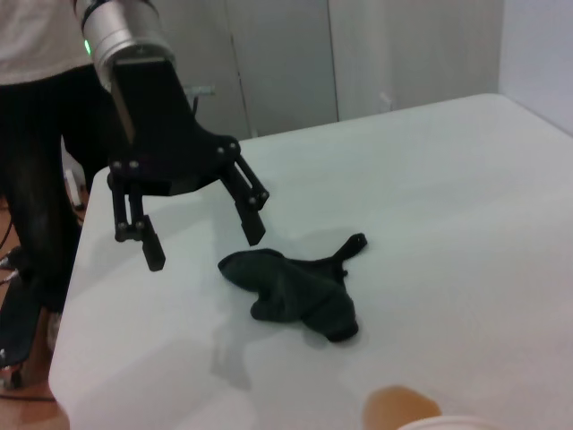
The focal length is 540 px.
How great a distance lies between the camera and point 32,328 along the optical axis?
4.471ft

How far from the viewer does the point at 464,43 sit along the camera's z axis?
1.126 m

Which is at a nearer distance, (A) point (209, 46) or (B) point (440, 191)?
(B) point (440, 191)

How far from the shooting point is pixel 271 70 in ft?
5.852

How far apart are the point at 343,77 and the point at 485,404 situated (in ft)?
5.037

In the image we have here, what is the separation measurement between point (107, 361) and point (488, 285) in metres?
0.316

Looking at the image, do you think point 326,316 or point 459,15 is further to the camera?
point 459,15

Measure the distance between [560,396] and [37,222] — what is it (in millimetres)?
1219

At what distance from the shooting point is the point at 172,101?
383 millimetres

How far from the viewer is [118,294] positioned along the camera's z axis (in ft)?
1.638

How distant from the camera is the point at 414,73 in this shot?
1.349 meters

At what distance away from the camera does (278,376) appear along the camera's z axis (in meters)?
0.398

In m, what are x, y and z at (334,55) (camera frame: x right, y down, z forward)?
(0.137, -0.532, 1.790)

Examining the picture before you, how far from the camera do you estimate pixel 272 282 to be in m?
0.445

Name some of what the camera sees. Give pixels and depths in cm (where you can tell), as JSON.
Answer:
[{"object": "cup", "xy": [440, 423]}, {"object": "dark green-black cloth rag", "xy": [295, 288], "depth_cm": 42.6}]

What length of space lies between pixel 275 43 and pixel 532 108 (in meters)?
1.170

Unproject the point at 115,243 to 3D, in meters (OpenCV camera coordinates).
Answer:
(-0.185, 0.028, 0.568)

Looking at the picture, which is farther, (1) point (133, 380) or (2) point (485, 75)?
(2) point (485, 75)
